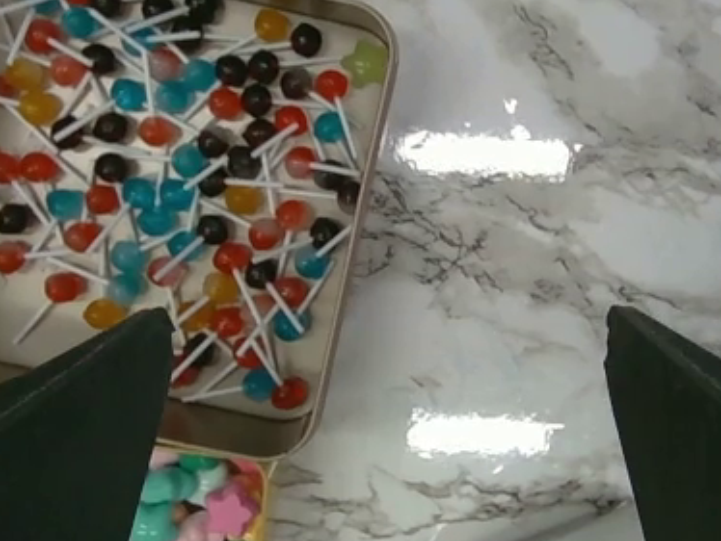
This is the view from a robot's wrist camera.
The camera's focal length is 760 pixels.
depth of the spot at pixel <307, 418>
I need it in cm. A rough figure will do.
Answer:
roughly 34 cm
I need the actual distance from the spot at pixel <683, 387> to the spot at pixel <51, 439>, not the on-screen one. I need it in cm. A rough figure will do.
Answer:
roughly 9 cm
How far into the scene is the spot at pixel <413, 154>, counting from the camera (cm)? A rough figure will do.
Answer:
roughly 34 cm
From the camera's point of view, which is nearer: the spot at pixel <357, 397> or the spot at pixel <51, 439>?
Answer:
the spot at pixel <51, 439>
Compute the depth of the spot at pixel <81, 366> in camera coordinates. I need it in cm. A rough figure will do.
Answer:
roughly 12 cm
